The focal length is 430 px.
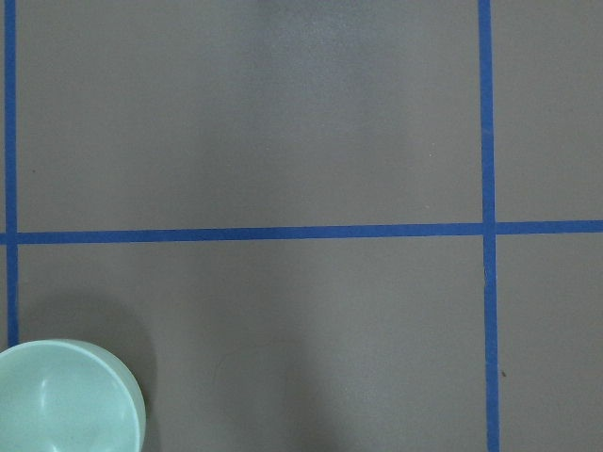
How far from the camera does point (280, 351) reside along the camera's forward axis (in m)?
0.364

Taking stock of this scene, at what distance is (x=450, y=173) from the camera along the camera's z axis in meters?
0.357

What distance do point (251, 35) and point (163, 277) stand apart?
216 mm

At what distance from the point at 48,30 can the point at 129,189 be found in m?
0.153

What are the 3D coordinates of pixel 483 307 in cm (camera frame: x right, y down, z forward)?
(15.0, 6.8, 35.8)

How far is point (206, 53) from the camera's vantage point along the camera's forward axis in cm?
36.3

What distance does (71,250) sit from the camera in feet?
1.209

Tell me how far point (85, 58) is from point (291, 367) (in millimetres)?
314

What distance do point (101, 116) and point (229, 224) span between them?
0.467ft

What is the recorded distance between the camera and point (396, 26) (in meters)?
0.358

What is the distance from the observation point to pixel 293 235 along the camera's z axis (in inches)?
14.27

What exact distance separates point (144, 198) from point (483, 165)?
0.929 feet

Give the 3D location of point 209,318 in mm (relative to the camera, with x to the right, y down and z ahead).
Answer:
(-77, 79, 365)

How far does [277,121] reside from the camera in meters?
0.362

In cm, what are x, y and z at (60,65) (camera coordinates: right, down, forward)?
(-20.5, -13.5, 36.8)

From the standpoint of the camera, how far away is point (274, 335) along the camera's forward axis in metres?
0.364

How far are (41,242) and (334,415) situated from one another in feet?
0.943

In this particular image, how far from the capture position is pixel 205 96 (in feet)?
1.193
